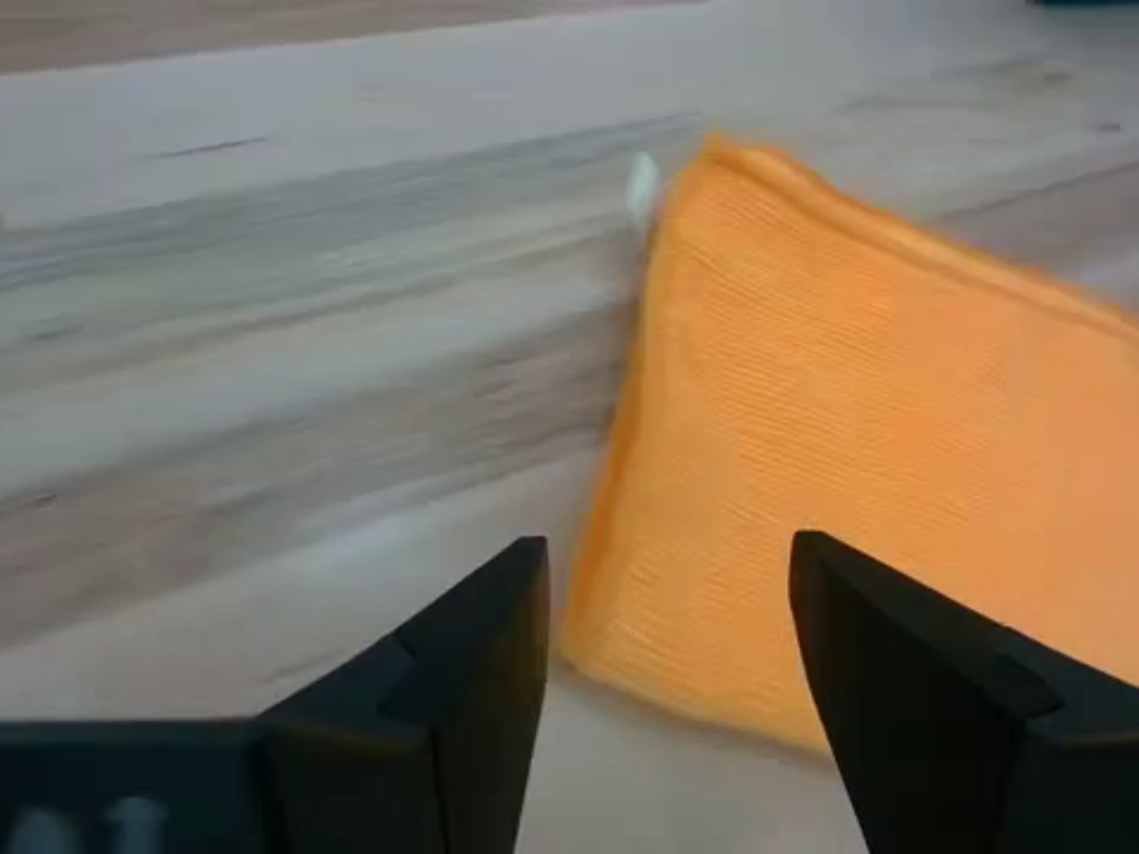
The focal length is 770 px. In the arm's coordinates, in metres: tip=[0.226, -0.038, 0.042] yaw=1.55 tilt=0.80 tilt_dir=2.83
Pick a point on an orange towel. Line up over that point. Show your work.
Orange towel: at (891, 394)
Spot straight below the gripper: (569, 631)
Gap right in the image ≈ 0.089 m
Gap up in the image ≈ 0.067 m
Image right, in the arm's axes = (cos(yaw), sin(yaw)) = (cos(1.55), sin(1.55)) = (0.021, 1.000)
Image up, in the arm's axes = (-sin(yaw), cos(yaw)) = (-1.000, 0.021)
Move = gap right × image right + gap up × image up = 0.089 × (0.021, 1.000) + 0.067 × (-1.000, 0.021) = (-0.065, 0.090) m
Target = tip + move = (0.226, -0.038) + (-0.065, 0.090) = (0.161, 0.052) m
Distance to move = √((-0.065)² + 0.090²) = 0.111 m
Lined up to begin with (within 0.02 m)? 0.111 ≥ 0.02, so no
